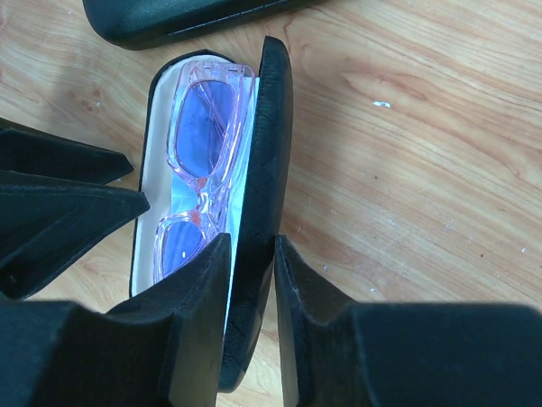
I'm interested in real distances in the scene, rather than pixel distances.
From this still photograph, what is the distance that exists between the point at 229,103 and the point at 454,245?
0.144 metres

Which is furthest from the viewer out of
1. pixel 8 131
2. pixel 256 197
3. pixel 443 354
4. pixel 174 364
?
pixel 8 131

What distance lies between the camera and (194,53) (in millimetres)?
194

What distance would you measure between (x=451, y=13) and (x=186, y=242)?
18.7 centimetres

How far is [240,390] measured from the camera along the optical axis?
224 mm

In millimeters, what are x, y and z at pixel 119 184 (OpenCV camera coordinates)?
(-100, -13, 229)

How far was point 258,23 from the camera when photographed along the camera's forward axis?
8.01 inches

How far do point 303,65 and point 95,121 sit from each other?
0.140 m

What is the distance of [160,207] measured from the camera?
0.660 ft

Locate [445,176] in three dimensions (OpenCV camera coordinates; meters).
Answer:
(0.096, -0.015, 0.192)

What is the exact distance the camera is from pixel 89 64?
225mm

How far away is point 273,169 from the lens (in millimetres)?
138

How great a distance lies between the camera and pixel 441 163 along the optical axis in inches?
7.55

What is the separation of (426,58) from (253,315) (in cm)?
16.1

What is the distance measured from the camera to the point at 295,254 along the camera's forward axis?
11.8 cm

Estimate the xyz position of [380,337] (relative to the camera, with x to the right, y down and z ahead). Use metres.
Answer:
(0.010, 0.012, 0.032)

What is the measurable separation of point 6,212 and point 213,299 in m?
0.116

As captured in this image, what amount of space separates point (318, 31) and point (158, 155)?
115 millimetres

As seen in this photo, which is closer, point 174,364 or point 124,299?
point 174,364

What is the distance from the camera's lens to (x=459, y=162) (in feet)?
0.624

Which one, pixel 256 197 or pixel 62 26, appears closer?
pixel 256 197

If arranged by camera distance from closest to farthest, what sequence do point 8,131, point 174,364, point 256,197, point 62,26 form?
point 174,364
point 256,197
point 8,131
point 62,26
